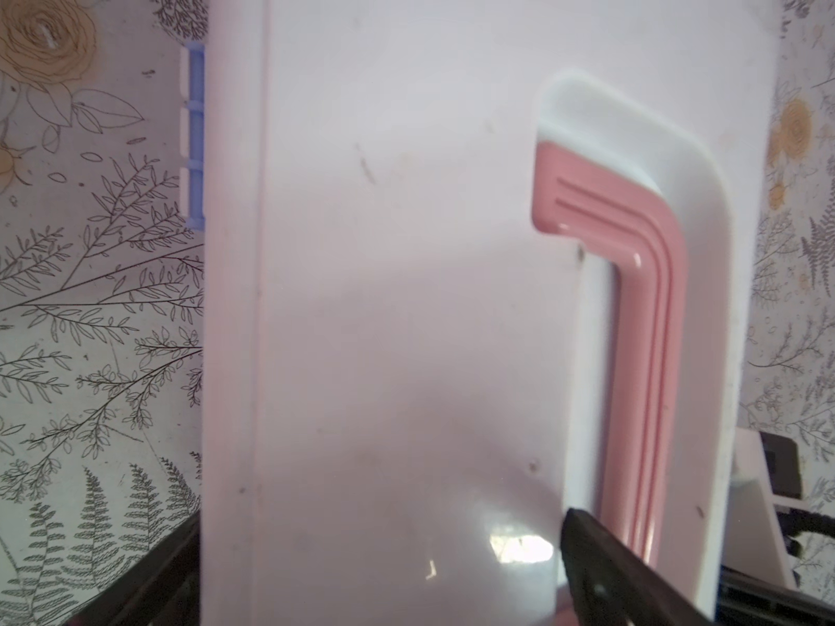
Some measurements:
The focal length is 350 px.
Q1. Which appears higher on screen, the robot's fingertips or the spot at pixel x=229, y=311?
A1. The spot at pixel x=229, y=311.

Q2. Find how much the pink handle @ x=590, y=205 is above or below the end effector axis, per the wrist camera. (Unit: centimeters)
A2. up: 7.5

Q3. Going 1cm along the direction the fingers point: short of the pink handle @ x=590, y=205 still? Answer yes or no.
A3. Yes.

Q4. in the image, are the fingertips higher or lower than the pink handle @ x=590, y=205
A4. Lower.

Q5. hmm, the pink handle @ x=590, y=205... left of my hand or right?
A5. right

